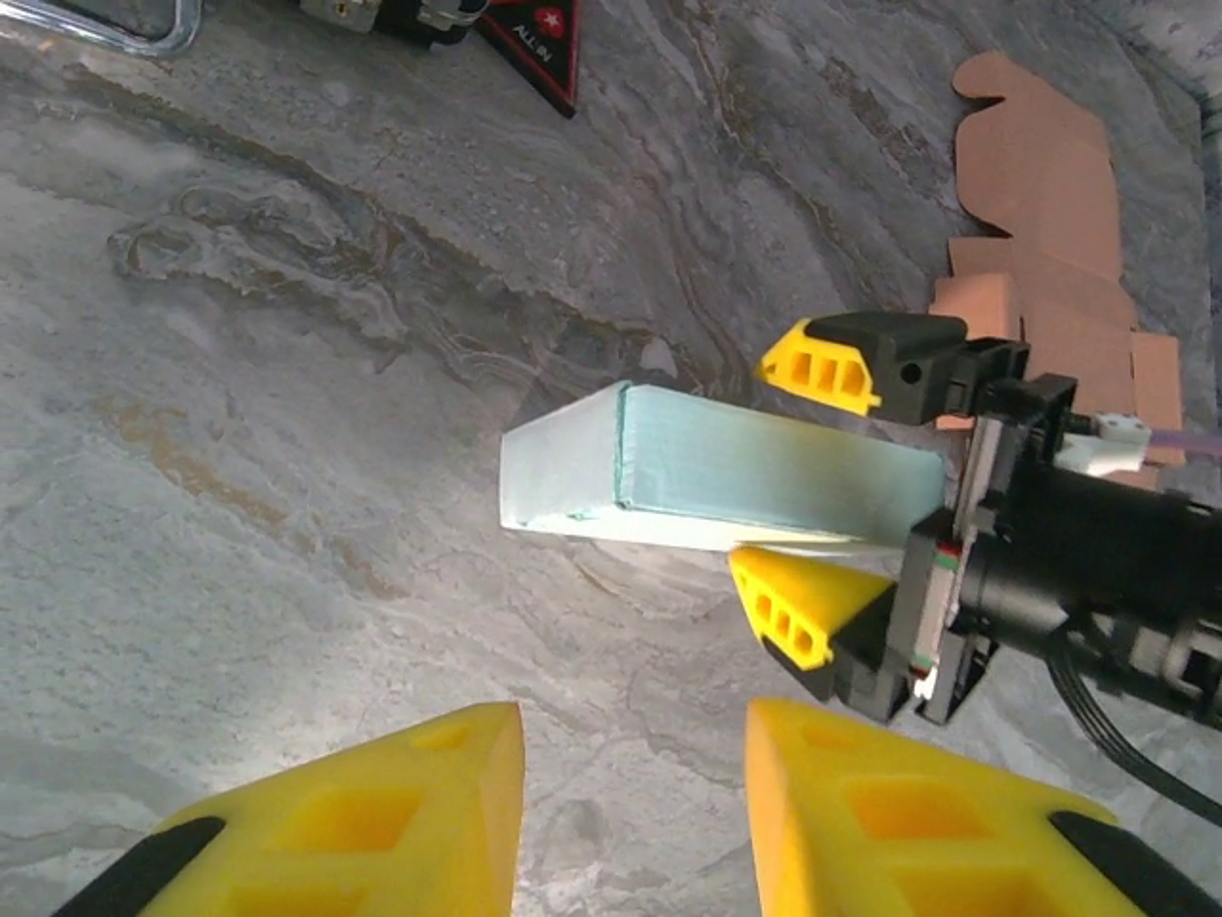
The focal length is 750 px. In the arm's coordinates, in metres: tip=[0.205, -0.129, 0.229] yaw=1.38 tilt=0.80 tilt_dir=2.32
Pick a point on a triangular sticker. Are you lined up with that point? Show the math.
Triangular sticker: pixel (537, 33)
Where the gripper would land if lowered vertically: (328, 642)
Gap right in the image ≈ 0.071 m
Gap up in the image ≈ 0.274 m
Image right, in the arm's axes = (cos(yaw), sin(yaw)) = (cos(1.38), sin(1.38)) = (0.190, 0.982)
Image up, in the arm's axes = (-sin(yaw), cos(yaw)) = (-0.982, 0.190)
Move = gap right × image right + gap up × image up = 0.071 × (0.190, 0.982) + 0.274 × (-0.982, 0.190) = (-0.256, 0.122) m
Target = tip + move = (0.205, -0.129) + (-0.256, 0.122) = (-0.051, -0.007) m
Length of the move = √((-0.256)² + 0.122²) = 0.284 m
Lined up (within 0.02 m)? 0.284 ≥ 0.02, so no
